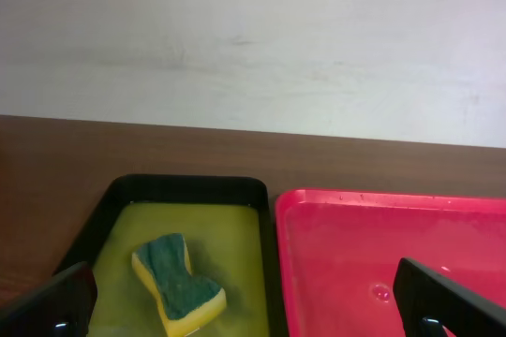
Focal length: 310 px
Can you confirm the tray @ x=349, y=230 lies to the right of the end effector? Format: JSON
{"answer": true}
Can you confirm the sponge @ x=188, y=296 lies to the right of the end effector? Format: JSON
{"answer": false}
